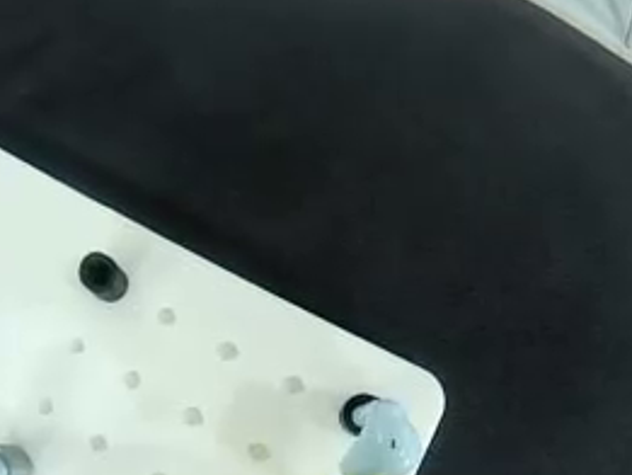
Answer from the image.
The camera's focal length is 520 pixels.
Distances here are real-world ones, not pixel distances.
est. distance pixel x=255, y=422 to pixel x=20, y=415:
7cm.
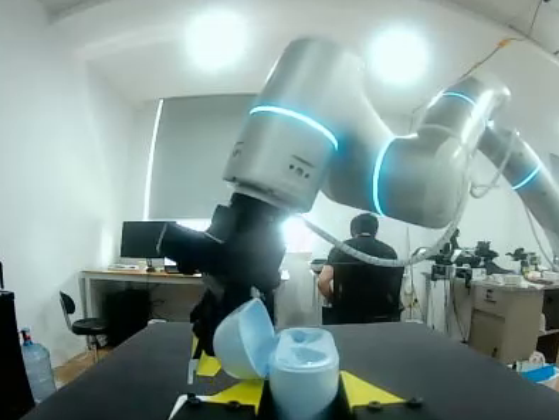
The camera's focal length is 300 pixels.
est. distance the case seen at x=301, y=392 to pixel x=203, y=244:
18cm.
